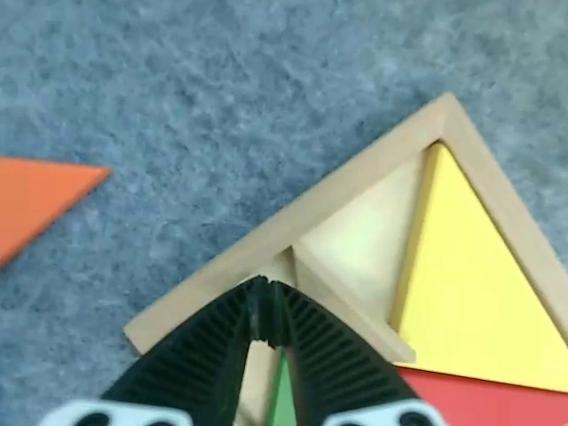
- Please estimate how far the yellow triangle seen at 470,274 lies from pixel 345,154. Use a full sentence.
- The Euclidean distance from the yellow triangle seen at 470,274 to pixel 345,154 measures 5.3 centimetres.
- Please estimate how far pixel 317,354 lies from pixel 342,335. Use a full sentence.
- The Euclidean distance from pixel 317,354 to pixel 342,335 measures 0.9 centimetres.
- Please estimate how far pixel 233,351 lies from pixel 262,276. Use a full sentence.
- The Euclidean distance from pixel 233,351 to pixel 262,276 measures 3.1 centimetres.
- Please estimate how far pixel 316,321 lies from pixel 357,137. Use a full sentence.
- The Euclidean distance from pixel 316,321 to pixel 357,137 measures 5.7 centimetres.
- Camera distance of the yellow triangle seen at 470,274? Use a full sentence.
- The z-distance from the camera to the yellow triangle seen at 470,274 is 12.2 centimetres.
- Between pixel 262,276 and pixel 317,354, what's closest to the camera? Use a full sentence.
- From the camera's viewpoint, the closer of pixel 262,276 and pixel 317,354 is pixel 317,354.
